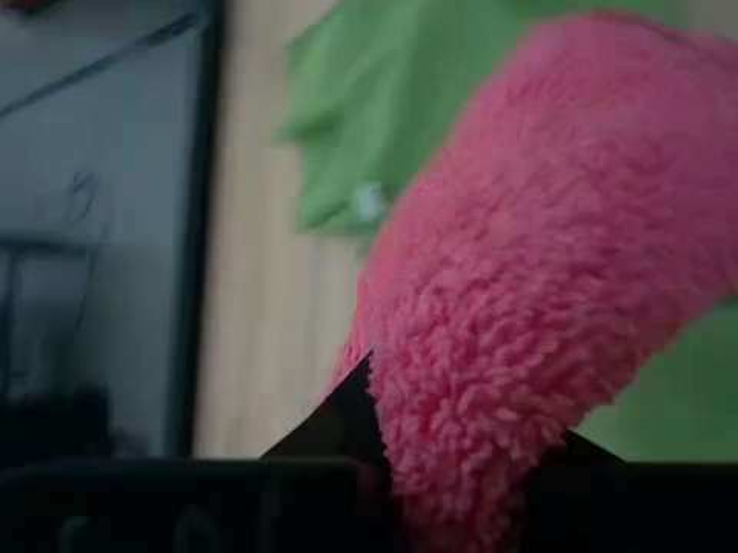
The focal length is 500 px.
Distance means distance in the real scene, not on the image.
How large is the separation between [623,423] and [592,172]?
0.134 metres

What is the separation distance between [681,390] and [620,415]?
22 mm

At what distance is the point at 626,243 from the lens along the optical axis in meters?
0.069

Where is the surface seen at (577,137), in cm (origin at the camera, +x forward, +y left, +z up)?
(8.0, -3.4, 2.2)

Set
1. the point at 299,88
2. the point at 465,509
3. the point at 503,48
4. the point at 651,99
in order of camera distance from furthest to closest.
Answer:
1. the point at 299,88
2. the point at 503,48
3. the point at 651,99
4. the point at 465,509

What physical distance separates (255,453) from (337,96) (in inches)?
9.86

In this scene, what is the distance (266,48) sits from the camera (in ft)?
1.279

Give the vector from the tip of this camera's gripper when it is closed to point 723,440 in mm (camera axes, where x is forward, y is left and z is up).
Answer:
(49, -104, -33)

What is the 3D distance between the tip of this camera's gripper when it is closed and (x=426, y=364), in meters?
0.041

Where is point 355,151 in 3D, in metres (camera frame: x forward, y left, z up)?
(0.299, 0.008, 0.075)

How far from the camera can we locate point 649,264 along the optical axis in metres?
0.069

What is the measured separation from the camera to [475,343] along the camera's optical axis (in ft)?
0.220

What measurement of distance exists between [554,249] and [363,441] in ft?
0.121

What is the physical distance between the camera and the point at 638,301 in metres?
0.067

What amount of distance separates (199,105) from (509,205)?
1.380 ft

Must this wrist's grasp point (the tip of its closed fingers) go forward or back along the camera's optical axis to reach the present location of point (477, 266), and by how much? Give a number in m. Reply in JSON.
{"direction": "back", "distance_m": 0.037}

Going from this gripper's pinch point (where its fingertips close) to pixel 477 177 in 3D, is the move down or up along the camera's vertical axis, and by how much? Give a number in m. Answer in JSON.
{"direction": "up", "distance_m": 0.037}

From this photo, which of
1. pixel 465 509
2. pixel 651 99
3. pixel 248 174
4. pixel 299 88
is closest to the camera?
pixel 465 509

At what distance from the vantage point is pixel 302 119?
0.327 m

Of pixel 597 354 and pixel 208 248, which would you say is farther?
pixel 208 248

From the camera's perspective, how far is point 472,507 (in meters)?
0.061

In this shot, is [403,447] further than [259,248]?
No

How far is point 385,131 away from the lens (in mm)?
282

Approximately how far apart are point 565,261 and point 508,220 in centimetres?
1.1

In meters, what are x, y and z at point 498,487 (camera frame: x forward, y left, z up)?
(0.060, -0.016, -0.026)

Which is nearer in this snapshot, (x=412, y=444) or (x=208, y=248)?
(x=412, y=444)

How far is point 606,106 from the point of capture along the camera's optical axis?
8.3 cm
